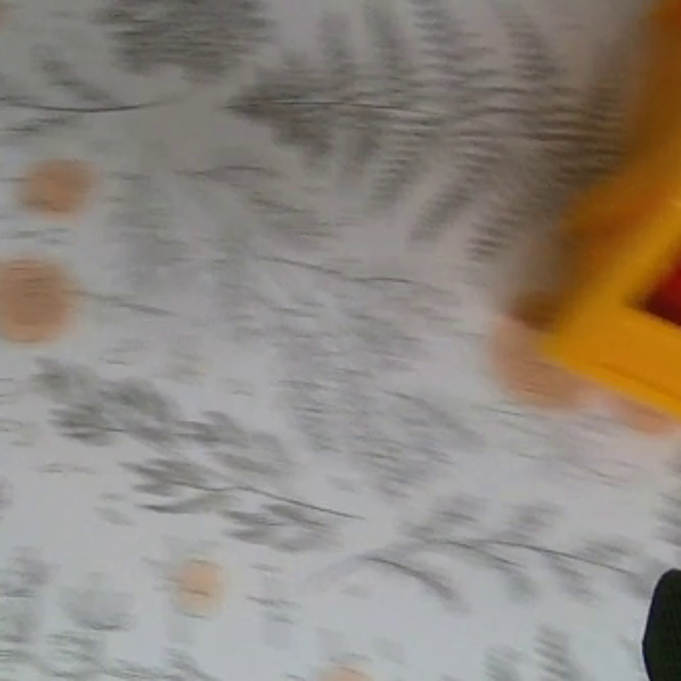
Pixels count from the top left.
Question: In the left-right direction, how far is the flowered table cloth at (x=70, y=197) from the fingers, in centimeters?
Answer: 6.0cm to the left.

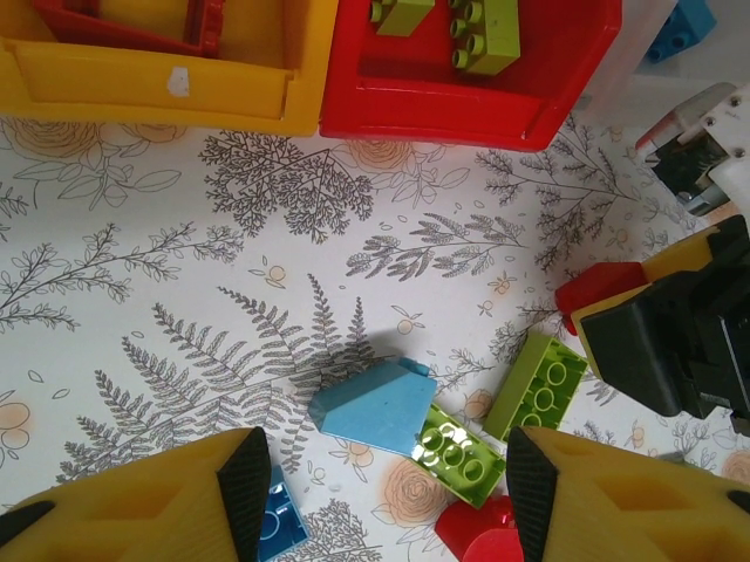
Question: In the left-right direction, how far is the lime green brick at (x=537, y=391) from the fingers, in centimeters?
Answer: 8.5cm to the right.

